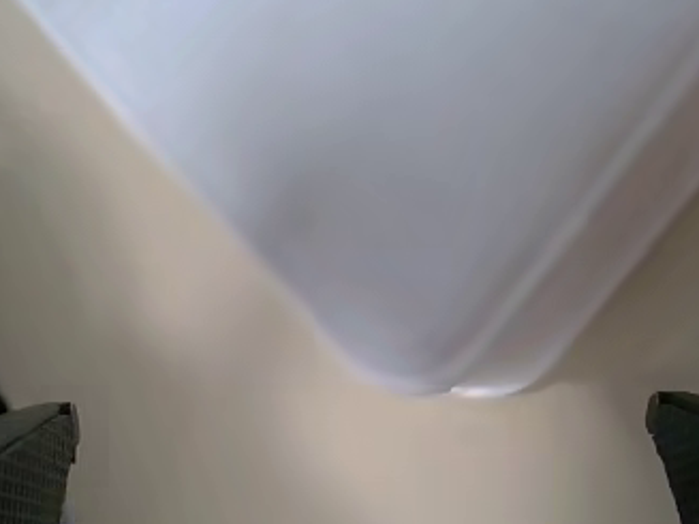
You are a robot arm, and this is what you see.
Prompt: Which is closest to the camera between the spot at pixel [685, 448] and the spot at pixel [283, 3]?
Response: The spot at pixel [685, 448]

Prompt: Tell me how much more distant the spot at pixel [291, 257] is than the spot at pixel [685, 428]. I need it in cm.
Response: About 2.9 cm

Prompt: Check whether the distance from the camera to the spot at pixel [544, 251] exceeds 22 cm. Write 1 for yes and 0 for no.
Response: 0

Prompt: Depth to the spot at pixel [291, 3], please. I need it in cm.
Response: About 12.9 cm

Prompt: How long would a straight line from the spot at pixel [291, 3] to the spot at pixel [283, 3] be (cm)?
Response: About 0.2 cm

